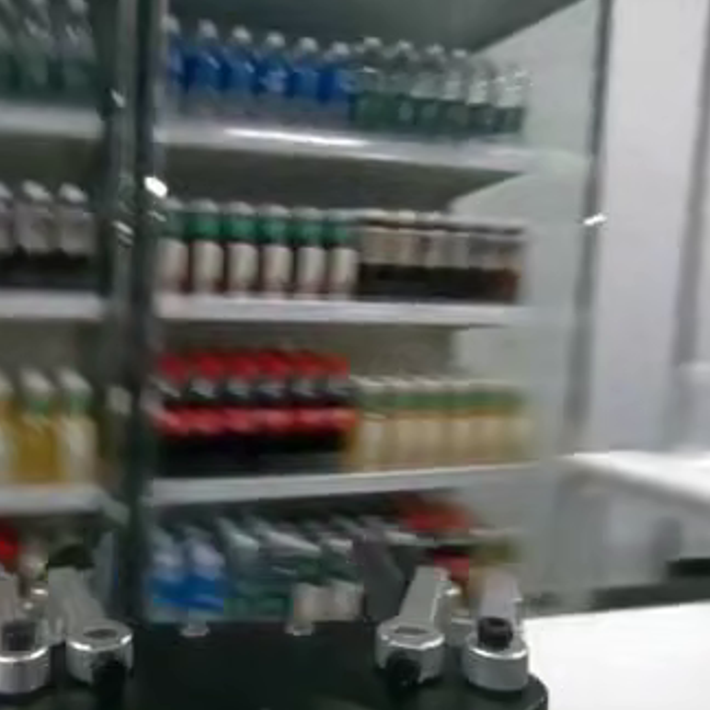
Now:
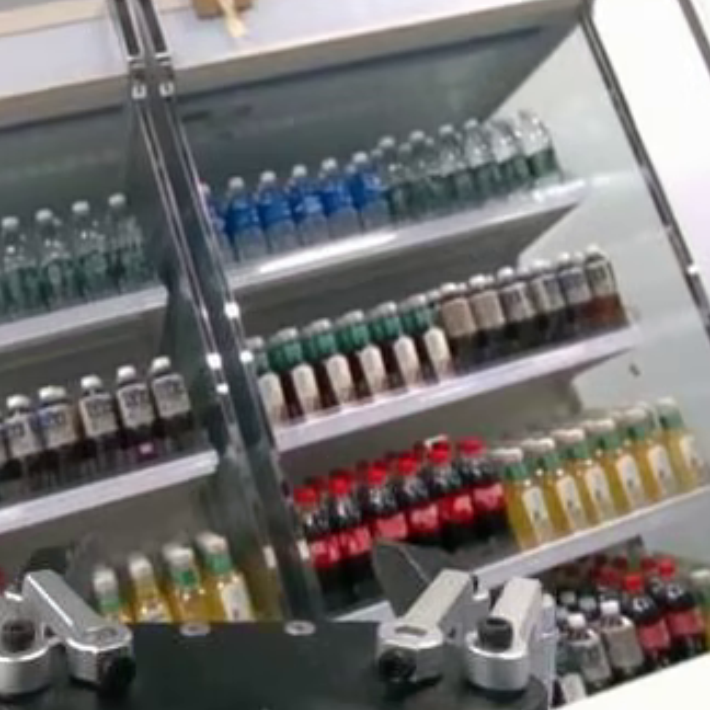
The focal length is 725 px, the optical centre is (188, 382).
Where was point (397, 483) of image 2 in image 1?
[263, 381]
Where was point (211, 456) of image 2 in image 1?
[96, 303]
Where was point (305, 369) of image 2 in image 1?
[212, 247]
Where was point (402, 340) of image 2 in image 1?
[313, 249]
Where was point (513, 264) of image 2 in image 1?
[443, 210]
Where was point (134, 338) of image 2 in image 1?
[53, 156]
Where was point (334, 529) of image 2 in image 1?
[191, 403]
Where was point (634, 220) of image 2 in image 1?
[565, 206]
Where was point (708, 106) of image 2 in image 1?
[686, 113]
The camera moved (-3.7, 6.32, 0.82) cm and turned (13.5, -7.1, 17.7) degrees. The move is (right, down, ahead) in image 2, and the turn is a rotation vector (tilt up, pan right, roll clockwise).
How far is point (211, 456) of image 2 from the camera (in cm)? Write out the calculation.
In image 1: (96, 303)
Lens distortion: small
With the camera's turn undone = (96, 303) rotated by (-13.5, 7.1, -17.7) degrees = (192, 490)
Disparity in y = 490 − 456 = 34 px
Pixels from centre = 490 − 382 = 108 px
Depth = (focal length × move down − pixels from centre × move ahead) ÷ disparity = (725 × 6.32 − 108 × 0.82) ÷ 34 = (4582 − 88.56) ÷ 34 = 4493.44 ÷ 34 = 132.2 cm
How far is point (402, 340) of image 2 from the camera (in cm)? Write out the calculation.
In image 1: (313, 249)
Lens distortion: small
With the camera's turn undone = (313, 249) rotated by (-13.5, 7.1, -17.7) degrees = (382, 372)
Disparity in y = 372 − 340 = 32 px
Pixels from centre = 372 − 382 = -10 px
Depth = (focal length × move down − pixels from centre × move ahead) ÷ disparity = (725 × 6.32 − (-10) × 0.82) ÷ 32 = (4582 − (-8.2)) ÷ 32 = 4590.2 ÷ 32 = 143.4 cm
